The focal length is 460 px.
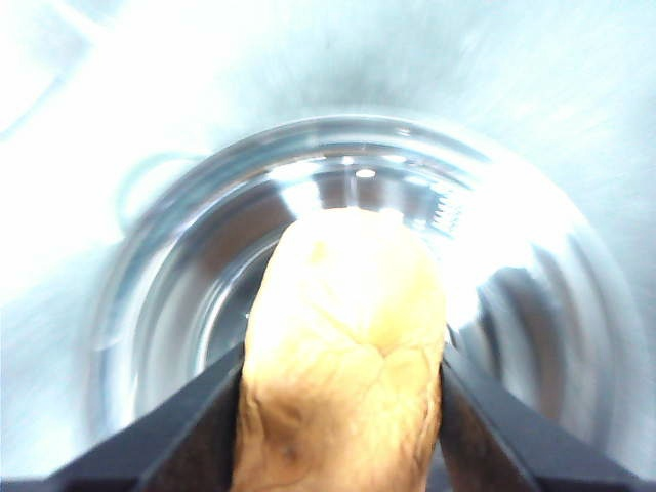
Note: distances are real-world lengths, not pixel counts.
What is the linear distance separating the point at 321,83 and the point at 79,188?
0.23 m

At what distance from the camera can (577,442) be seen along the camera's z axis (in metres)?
0.08

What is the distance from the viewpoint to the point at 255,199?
0.29 metres

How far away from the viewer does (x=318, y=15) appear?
441 millimetres

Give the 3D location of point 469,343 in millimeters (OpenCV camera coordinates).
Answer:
(80, 60, 281)

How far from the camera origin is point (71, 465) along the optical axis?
7.0 centimetres

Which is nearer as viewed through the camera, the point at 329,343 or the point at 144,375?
the point at 329,343

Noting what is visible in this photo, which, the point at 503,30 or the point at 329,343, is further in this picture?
the point at 503,30

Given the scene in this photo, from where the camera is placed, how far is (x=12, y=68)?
44.2 cm

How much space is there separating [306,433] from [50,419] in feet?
1.07

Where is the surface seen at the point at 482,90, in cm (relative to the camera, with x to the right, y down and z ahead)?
(12.5, -13.2, 39.9)

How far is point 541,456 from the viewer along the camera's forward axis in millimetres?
73

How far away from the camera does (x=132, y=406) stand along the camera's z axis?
0.24 meters

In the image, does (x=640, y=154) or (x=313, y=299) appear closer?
(x=313, y=299)

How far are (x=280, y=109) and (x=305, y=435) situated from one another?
1.176 ft

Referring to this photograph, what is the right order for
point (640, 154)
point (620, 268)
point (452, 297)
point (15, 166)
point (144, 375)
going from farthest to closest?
point (15, 166) → point (640, 154) → point (620, 268) → point (452, 297) → point (144, 375)

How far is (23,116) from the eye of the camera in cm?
42.3

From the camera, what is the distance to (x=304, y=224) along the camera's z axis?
121mm

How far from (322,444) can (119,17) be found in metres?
0.49

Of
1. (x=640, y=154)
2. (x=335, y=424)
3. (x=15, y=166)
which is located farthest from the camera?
(x=15, y=166)

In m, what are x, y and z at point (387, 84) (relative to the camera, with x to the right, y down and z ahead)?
(0.045, -0.141, 0.410)

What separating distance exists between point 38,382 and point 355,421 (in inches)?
13.51

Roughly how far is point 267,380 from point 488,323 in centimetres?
20.6
